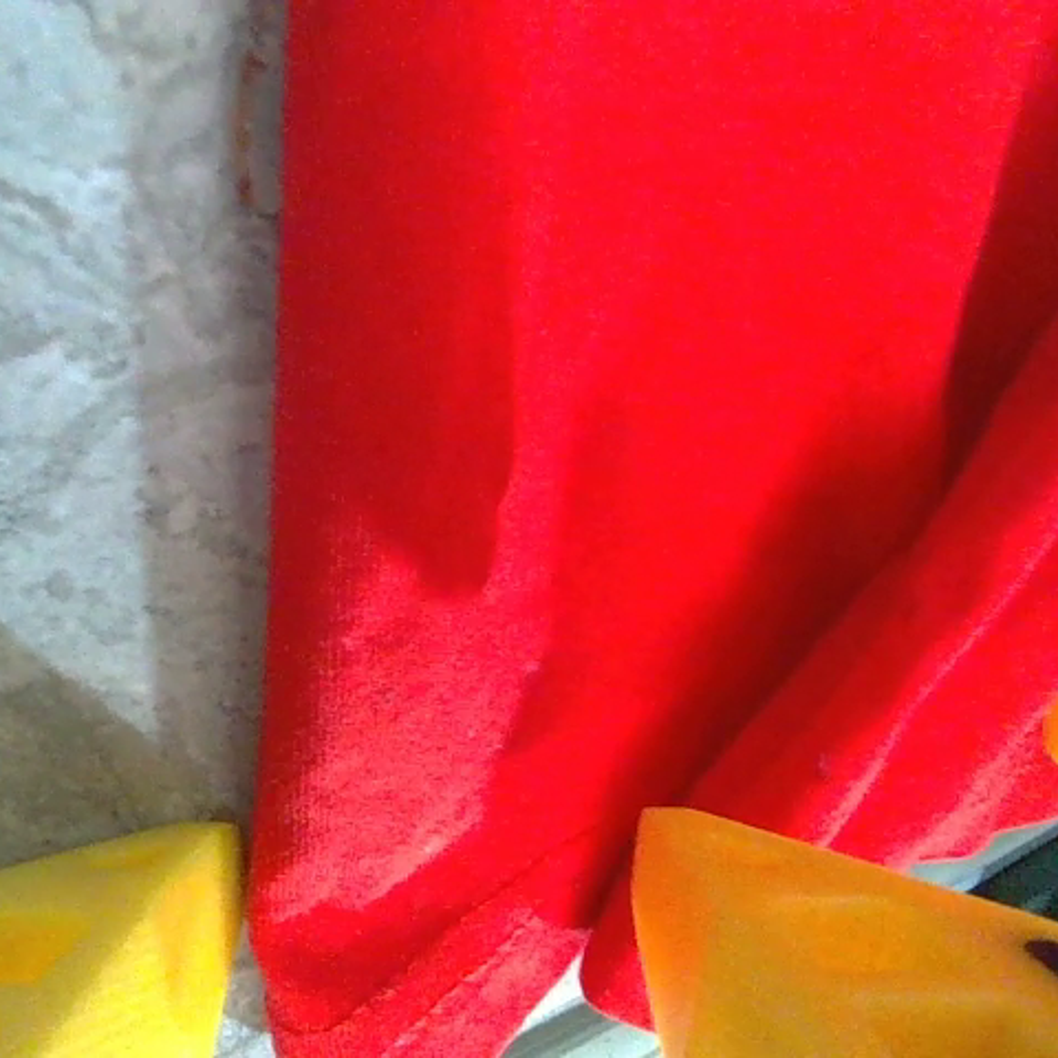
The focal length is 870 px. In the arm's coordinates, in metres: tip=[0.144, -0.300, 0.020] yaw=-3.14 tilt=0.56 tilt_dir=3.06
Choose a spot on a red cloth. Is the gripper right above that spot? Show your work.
Red cloth: at (695, 402)
Spot straight below the gripper: (415, 836)
Offset right in the image: about 0.035 m
Offset up in the image: about 0.044 m
Image right, in the arm's axes = (cos(yaw), sin(yaw)) = (cos(-3.14), sin(-3.14)) = (-1.000, -0.002)
Image up, in the arm's axes = (-sin(yaw), cos(yaw)) = (0.002, -1.000)
Move = offset right * image right + offset up * image up = 0.035 * (-1.000, -0.002) + 0.044 * (0.002, -1.000) = (-0.035, -0.044) m
Goal = tip + move = (0.144, -0.300) + (-0.035, -0.044) = (0.109, -0.344) m
Length of the move = sqrt((-0.035)^2 + (-0.044)^2) = 0.056 m
Lined up (within 0.02 m)? 0.056 >= 0.02, so no
